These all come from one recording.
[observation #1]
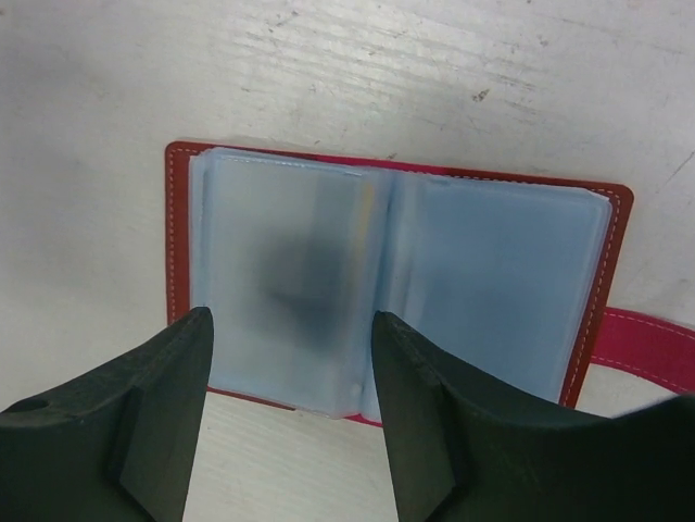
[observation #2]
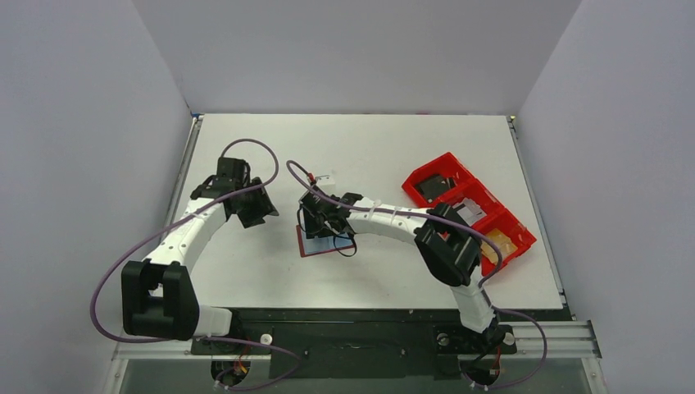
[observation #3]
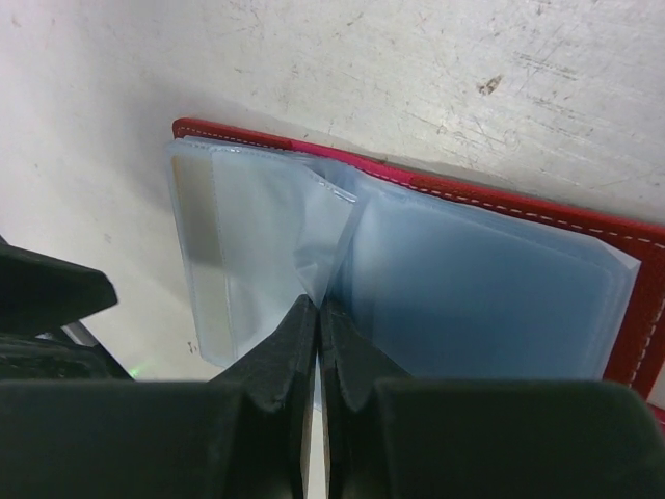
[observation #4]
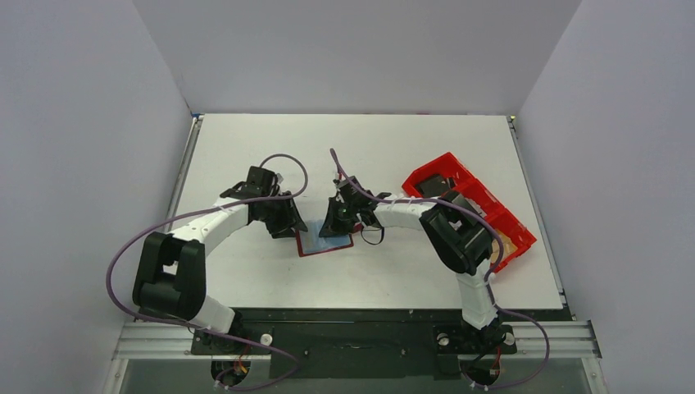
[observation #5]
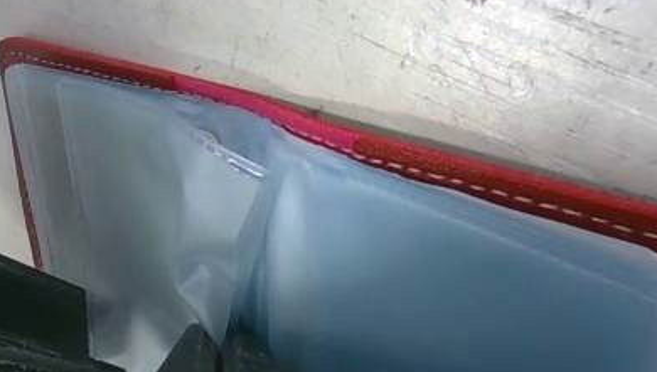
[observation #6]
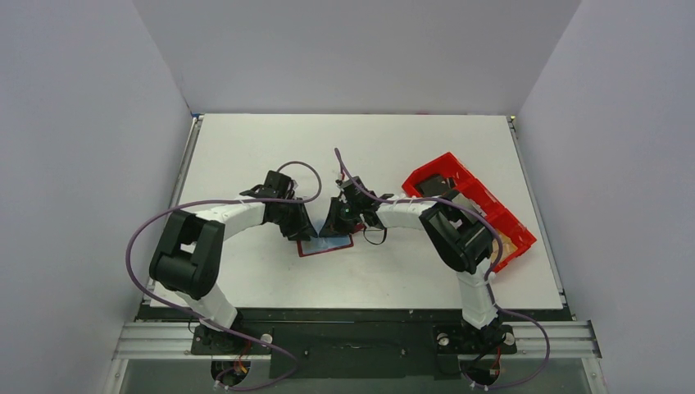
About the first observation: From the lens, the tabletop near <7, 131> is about eighteen centimetres away.
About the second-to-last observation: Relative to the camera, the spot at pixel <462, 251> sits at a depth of eleven centimetres.
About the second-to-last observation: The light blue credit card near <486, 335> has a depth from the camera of eleven centimetres.
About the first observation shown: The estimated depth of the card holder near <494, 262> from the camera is sixteen centimetres.
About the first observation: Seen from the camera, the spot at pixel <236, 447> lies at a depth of twenty-one centimetres.
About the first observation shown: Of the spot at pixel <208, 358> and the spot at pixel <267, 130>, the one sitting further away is the spot at pixel <267, 130>.
